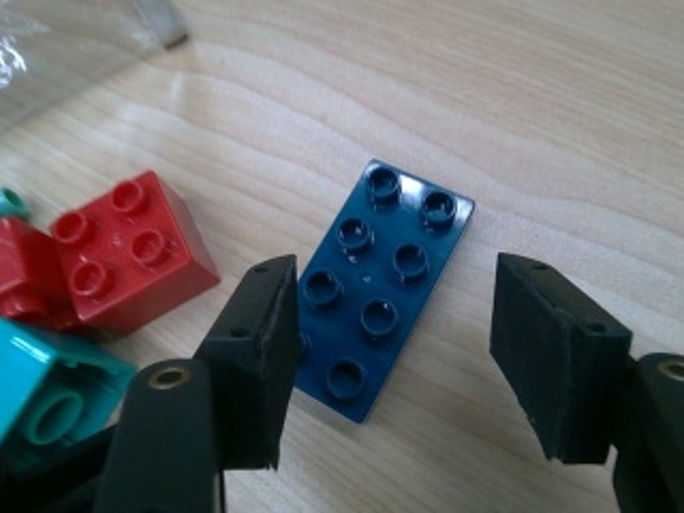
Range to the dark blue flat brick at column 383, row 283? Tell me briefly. Maybe 119 millimeters.
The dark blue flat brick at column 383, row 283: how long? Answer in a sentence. I make the dark blue flat brick at column 383, row 283 about 63 millimeters.
